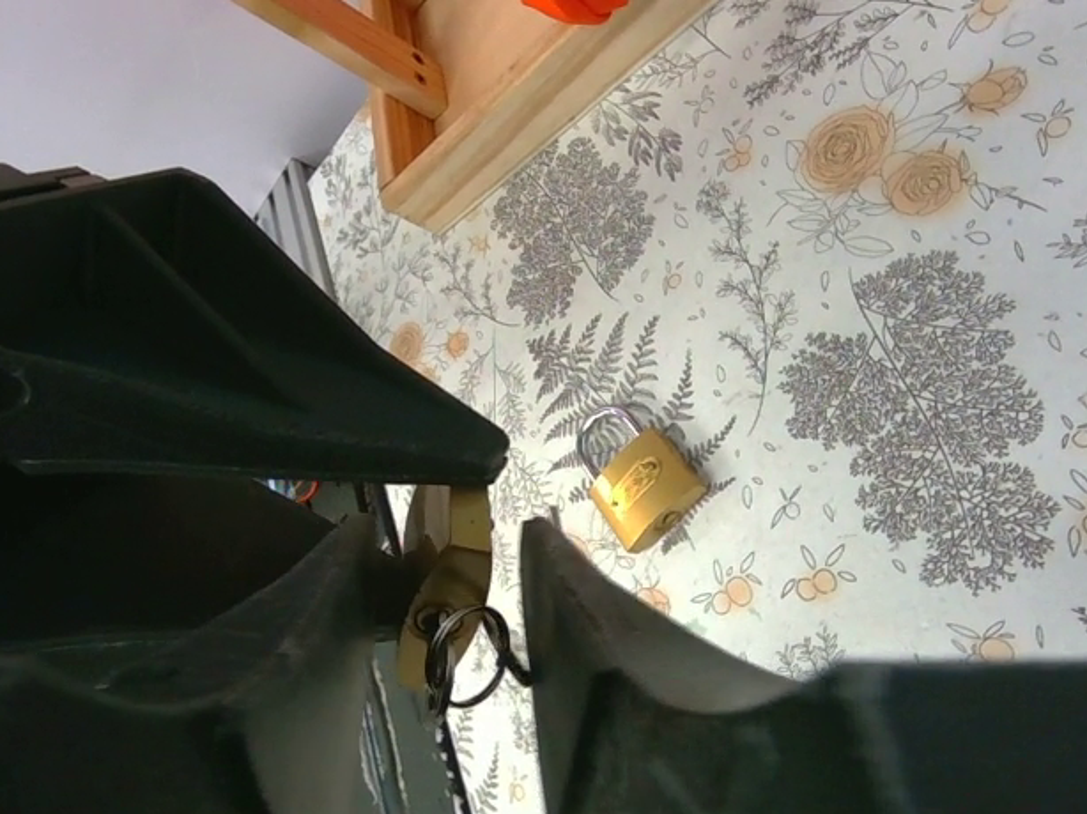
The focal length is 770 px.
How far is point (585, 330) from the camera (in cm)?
42.2
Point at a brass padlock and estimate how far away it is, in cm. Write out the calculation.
Location: (647, 485)
Edges: (595, 501), (668, 439)
Span in the image = sqrt((668 - 595)^2 + (501 - 439)^2) = 96 px
Physical span ≈ 4.6 cm
Distance = focal length * physical span / span in the image = 770 * 4.6 / 96 = 36.9 cm
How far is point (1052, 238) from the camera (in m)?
0.27
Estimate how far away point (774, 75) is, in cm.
36.5
